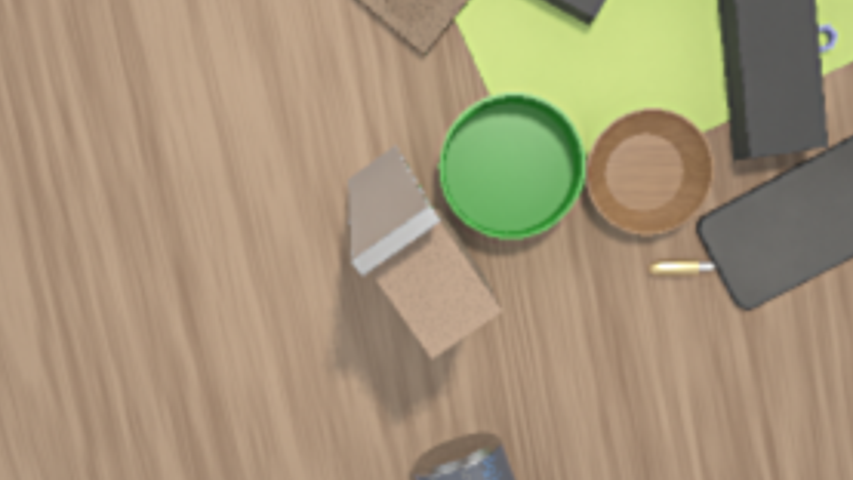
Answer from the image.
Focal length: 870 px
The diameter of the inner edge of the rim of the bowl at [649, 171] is 0.082 metres.
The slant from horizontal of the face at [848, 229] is 0 degrees.
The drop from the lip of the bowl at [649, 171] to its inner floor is 0.017 metres.
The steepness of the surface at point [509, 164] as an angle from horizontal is 0 degrees.
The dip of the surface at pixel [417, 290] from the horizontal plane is 0 degrees.
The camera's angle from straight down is 3 degrees.
